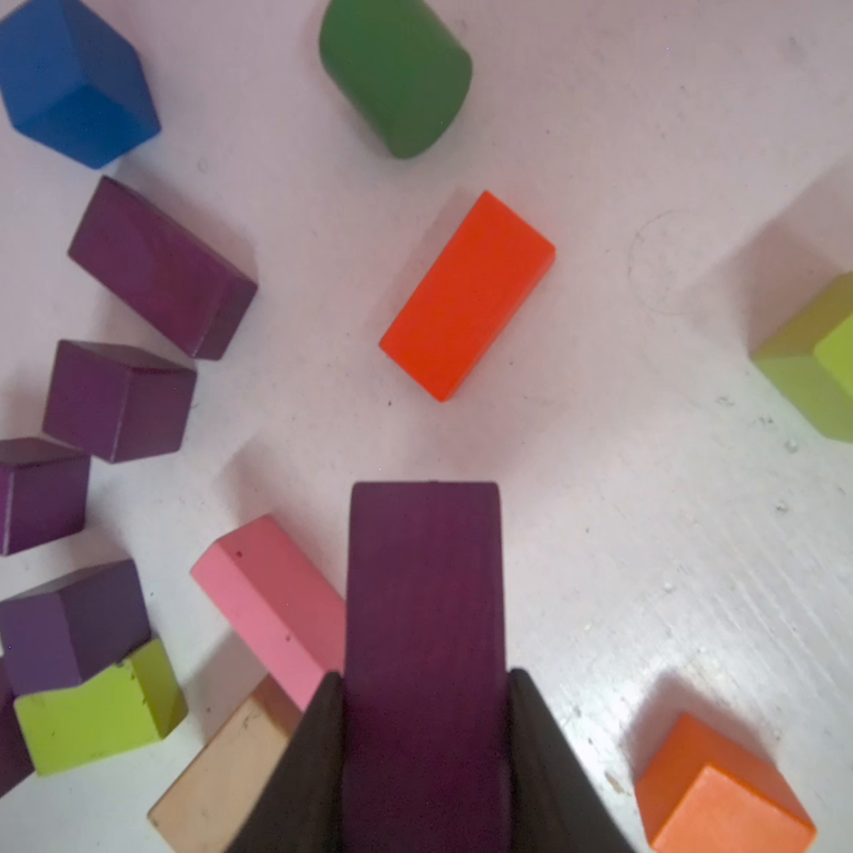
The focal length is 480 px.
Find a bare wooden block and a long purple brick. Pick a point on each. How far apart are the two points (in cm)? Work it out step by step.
Bare wooden block: pixel (202, 809), depth: about 15.1 cm
Long purple brick: pixel (425, 771), depth: about 8.9 cm
Difference in the image plane: about 8.9 cm
Depth difference = 15.1 - 8.9 = 6.2 cm
Total distance = sqrt(difference in the image plane^2 + depth difference^2) = sqrt(8.9^2 + 6.2^2) = 10.8 cm
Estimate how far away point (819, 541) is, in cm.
13.2
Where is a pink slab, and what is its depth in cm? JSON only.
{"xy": [254, 573], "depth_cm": 14.4}
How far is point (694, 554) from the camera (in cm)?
13.9
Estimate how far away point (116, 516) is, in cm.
18.6
